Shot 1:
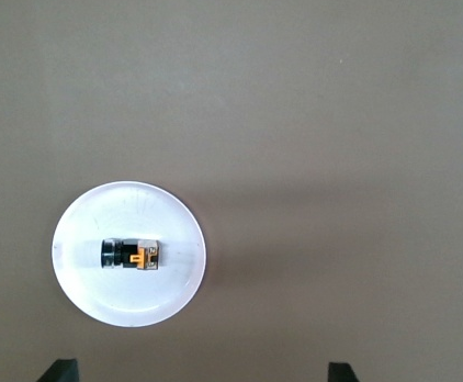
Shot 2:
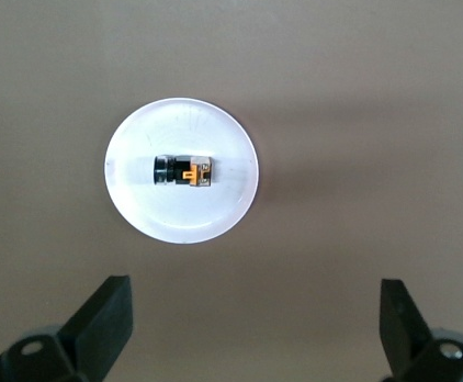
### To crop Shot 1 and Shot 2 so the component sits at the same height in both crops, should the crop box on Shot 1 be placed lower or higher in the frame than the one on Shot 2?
lower

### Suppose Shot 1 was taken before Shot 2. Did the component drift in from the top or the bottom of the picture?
the bottom

